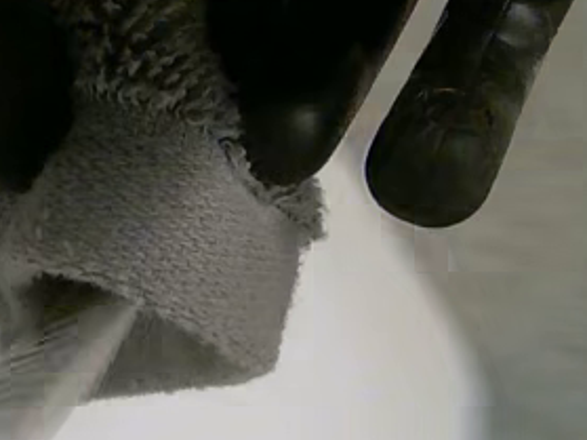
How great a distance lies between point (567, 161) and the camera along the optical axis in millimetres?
617

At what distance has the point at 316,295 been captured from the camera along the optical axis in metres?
0.52

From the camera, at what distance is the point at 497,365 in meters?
0.69

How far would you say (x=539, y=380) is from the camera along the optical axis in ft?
2.24

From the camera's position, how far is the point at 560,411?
687 mm
